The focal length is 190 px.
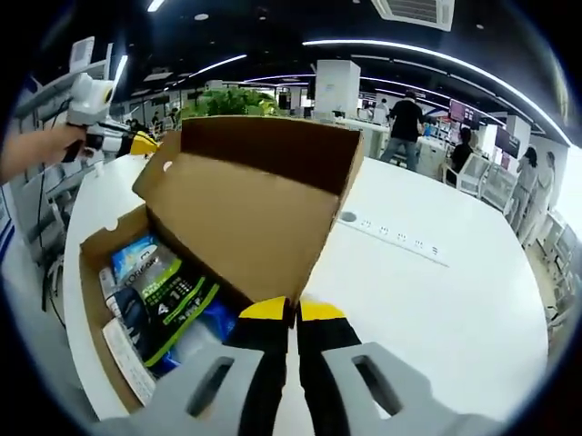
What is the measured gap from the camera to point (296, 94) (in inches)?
214.39

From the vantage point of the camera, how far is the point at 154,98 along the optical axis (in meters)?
4.260

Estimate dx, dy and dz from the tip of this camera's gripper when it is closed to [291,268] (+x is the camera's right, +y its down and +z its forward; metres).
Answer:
(-0.011, -0.011, 0.026)

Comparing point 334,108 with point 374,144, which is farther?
point 334,108

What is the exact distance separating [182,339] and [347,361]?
0.518 ft

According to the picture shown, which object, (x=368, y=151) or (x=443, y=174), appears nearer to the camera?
(x=443, y=174)

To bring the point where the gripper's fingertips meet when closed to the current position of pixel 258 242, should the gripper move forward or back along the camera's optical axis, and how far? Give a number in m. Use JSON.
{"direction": "forward", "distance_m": 0.044}

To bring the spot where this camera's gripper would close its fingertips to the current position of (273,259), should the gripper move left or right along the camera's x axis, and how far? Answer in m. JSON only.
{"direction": "left", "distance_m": 0.027}

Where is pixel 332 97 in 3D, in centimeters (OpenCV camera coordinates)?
(116.3, -333.3, 465.1)

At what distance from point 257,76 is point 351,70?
3.133m

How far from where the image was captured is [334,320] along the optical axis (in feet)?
0.263

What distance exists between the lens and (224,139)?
226 mm

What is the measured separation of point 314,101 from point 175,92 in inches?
186.16

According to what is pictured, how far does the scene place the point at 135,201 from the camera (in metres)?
0.444

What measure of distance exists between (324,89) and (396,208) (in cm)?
555.3

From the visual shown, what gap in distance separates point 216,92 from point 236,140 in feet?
1.240

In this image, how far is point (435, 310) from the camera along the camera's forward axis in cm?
20.3

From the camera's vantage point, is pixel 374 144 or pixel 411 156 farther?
pixel 374 144

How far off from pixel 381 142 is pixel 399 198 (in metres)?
3.036

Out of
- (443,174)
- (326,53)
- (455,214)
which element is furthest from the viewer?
(326,53)

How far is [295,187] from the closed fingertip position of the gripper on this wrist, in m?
0.103

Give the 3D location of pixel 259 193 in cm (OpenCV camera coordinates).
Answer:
(-3.3, -2.2, 19.7)

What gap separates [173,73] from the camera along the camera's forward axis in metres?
3.934

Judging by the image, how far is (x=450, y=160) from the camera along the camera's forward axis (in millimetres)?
1820

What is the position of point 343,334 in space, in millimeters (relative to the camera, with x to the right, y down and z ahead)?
(22, 51, 68)

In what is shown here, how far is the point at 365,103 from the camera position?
5287 millimetres

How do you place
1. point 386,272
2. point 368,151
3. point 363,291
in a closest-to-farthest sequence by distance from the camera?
point 363,291
point 386,272
point 368,151
